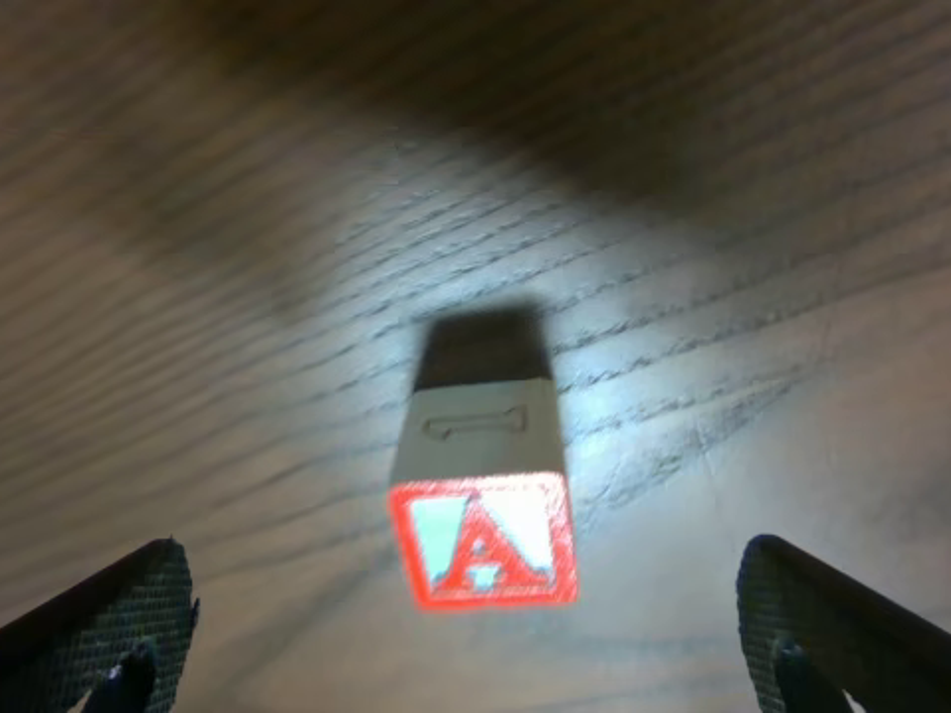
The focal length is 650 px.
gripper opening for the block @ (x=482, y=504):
2.9 cm
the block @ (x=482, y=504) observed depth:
10.6 cm
